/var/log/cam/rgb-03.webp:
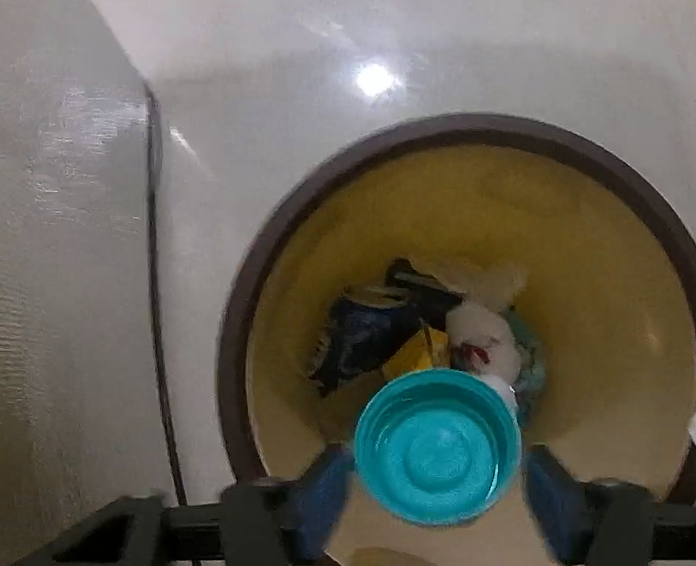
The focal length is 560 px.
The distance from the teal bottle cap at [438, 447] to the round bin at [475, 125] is 15.7 centimeters.
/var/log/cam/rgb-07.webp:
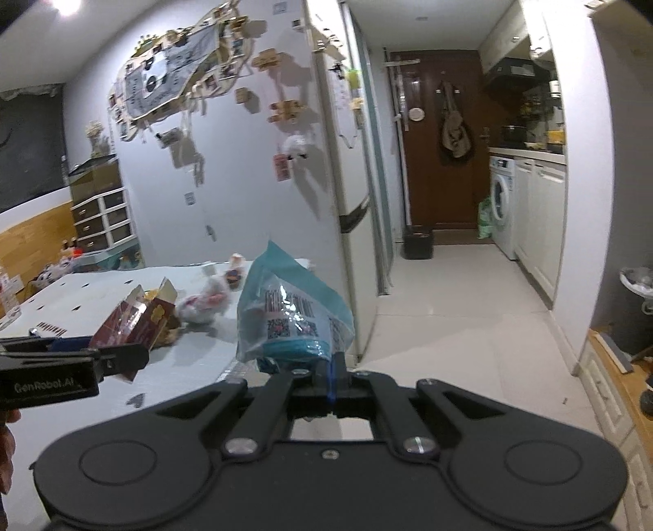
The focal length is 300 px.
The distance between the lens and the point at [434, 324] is 161.1 centimeters.
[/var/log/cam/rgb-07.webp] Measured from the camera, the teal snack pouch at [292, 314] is 14.1 centimeters away.
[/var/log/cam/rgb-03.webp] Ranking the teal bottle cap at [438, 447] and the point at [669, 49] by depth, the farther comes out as the point at [669, 49].
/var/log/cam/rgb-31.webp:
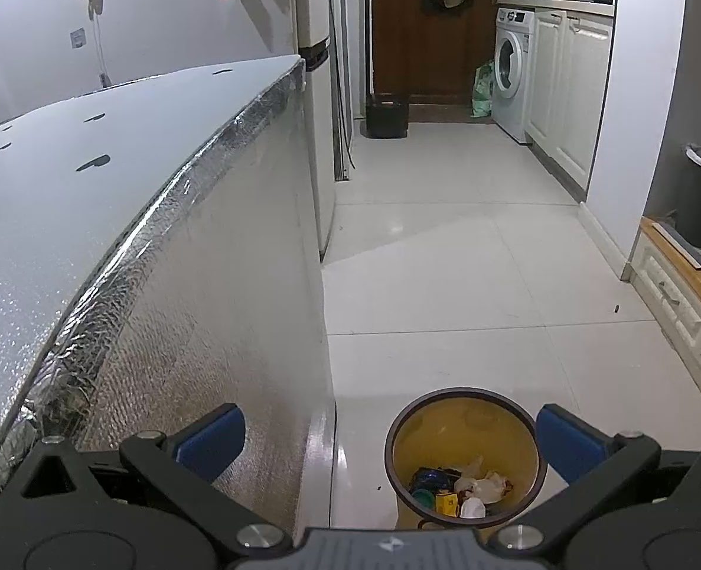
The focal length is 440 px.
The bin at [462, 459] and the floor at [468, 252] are 87.6 centimeters apart.
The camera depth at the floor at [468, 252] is 148.3 centimeters.
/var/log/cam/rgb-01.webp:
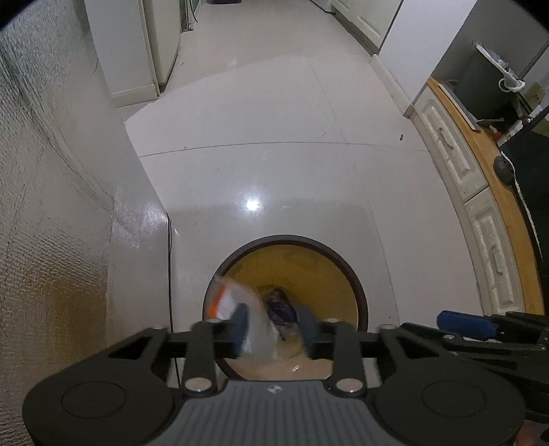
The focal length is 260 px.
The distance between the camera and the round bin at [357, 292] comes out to 38.0 centimeters.
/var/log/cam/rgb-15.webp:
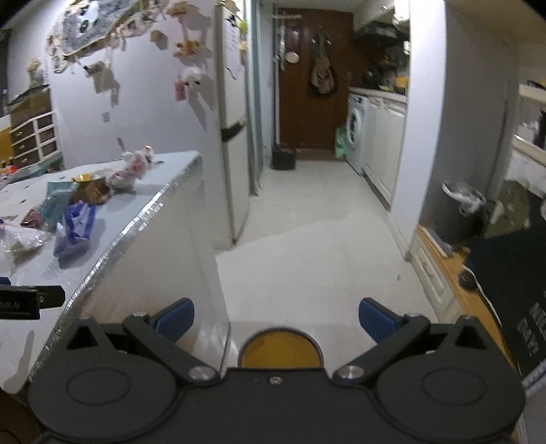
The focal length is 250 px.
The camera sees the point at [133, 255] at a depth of 34.3 centimeters.
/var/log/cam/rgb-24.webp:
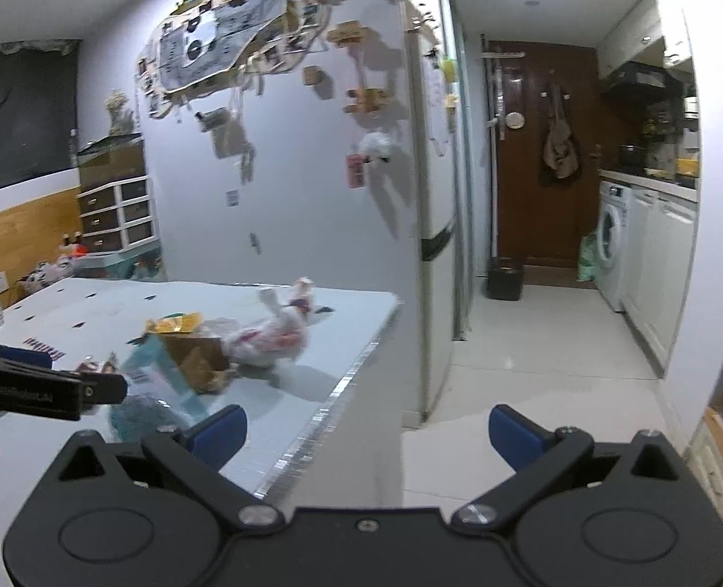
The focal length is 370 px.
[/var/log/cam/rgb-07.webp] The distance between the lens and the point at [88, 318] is 51.0 centimeters.
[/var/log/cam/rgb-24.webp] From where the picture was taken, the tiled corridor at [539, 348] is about 177.0 centimeters away.
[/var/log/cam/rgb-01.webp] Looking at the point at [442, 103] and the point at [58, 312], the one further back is the point at [442, 103].
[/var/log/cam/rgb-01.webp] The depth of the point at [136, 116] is 75.0 centimeters.
